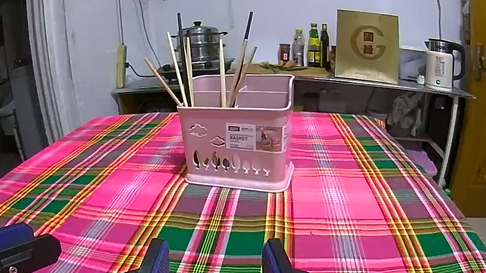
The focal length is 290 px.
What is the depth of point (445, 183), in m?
1.19
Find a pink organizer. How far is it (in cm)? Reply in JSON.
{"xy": [237, 147], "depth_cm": 37.1}
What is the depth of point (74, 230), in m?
0.33
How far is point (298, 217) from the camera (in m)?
0.32
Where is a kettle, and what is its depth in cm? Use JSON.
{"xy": [441, 61], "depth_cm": 93.4}
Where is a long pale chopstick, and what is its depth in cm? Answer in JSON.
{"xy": [179, 77], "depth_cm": 39.0}
